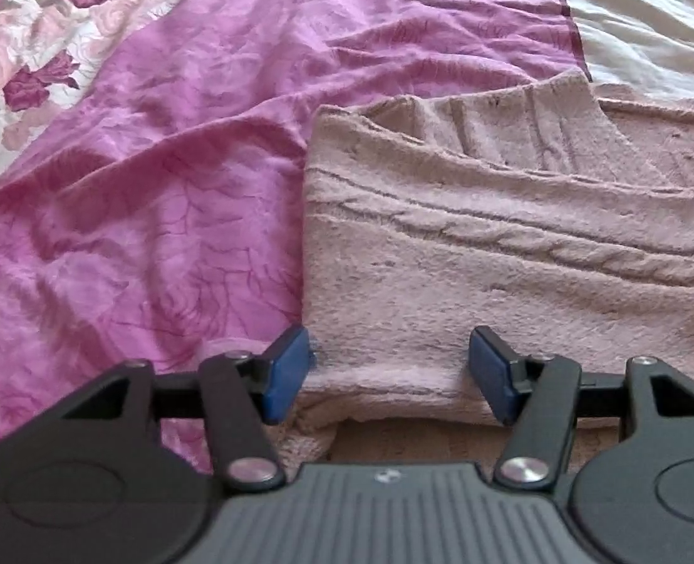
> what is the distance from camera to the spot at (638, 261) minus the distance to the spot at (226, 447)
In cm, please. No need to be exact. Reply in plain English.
11 centimeters farther.
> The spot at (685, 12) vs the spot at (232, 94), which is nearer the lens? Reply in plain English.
The spot at (232, 94), by the look of it.
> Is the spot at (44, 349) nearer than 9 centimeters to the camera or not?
No
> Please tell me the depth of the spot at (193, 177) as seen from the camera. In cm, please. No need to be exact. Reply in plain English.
I'd say 25 centimeters.
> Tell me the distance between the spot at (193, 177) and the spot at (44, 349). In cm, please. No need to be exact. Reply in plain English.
I'd say 13 centimeters.
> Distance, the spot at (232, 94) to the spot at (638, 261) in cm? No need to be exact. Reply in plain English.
It comes to 28 centimeters.
